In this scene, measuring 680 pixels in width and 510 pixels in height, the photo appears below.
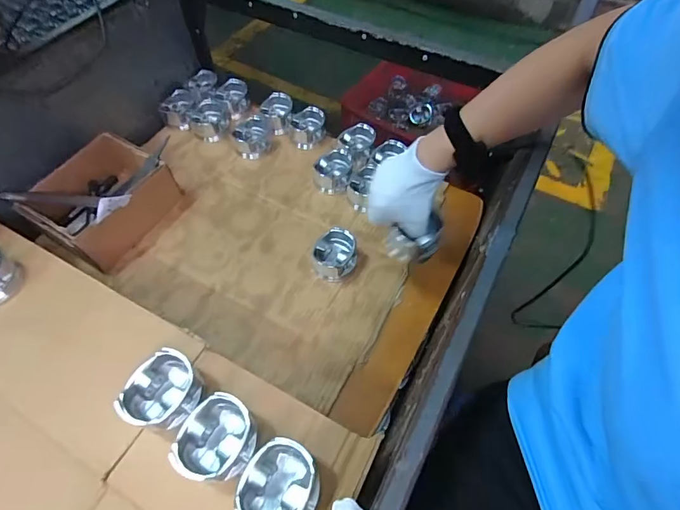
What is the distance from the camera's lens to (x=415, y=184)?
0.497 m

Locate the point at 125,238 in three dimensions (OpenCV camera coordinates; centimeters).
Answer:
(-44.0, -3.4, 82.6)

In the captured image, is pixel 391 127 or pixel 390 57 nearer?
pixel 390 57

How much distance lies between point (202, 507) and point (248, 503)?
0.217 feet

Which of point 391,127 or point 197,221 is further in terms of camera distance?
point 391,127

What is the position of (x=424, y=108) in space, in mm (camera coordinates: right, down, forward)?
(294, -513, 1421)

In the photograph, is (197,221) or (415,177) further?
(197,221)

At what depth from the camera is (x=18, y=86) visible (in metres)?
0.598

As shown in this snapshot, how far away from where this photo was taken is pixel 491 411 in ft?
1.427

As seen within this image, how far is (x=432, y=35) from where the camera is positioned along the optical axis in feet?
5.620

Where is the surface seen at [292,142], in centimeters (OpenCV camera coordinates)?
(-9.4, -22.4, 80.6)

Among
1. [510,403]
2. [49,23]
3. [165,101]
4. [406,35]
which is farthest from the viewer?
[406,35]

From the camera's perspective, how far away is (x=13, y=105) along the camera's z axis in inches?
23.87

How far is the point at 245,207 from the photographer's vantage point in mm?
743

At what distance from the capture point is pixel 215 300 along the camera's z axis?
638mm

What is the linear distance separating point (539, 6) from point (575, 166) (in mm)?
1056

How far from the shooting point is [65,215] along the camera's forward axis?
27.21 inches

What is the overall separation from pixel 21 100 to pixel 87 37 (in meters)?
0.146

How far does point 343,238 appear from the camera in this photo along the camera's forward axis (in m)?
0.671

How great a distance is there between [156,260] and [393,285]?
1.313 ft

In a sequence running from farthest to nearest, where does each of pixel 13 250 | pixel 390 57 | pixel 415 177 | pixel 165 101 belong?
pixel 165 101 → pixel 390 57 → pixel 13 250 → pixel 415 177

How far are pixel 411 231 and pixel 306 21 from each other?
16.09 inches

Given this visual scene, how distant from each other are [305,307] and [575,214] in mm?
926
